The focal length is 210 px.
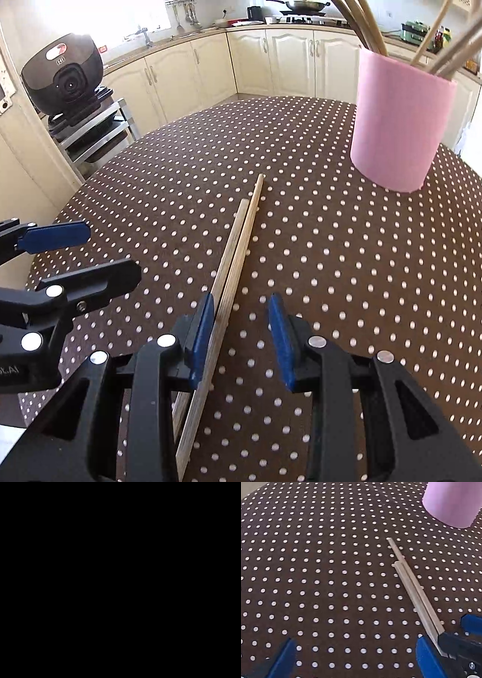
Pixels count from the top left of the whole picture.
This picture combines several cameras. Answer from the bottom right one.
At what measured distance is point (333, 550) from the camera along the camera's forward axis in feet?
0.68

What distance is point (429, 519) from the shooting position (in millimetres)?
260

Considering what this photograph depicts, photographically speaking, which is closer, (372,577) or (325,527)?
(372,577)

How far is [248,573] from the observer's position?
179 mm

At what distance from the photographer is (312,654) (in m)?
0.15

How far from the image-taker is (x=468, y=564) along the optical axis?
22.4 centimetres

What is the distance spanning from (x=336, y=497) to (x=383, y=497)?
0.06 m

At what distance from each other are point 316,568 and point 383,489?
169 millimetres

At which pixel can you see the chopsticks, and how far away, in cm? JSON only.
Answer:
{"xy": [413, 589], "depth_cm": 19.0}

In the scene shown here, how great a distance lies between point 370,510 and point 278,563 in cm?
13.0

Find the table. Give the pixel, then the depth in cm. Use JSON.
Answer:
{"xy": [286, 579], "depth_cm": 18.2}

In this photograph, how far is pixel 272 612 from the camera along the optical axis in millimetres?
162

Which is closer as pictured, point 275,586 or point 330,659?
point 330,659

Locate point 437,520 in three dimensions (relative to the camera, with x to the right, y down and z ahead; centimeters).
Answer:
(10.1, -7.9, 26.2)

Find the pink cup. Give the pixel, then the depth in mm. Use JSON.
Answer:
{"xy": [461, 483], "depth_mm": 214}

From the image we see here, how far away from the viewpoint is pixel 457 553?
23.2 centimetres

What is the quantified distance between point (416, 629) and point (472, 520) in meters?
0.18

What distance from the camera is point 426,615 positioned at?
0.576 ft

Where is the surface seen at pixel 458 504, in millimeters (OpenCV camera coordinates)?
(123, -95, 236)

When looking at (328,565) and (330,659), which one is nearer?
(330,659)
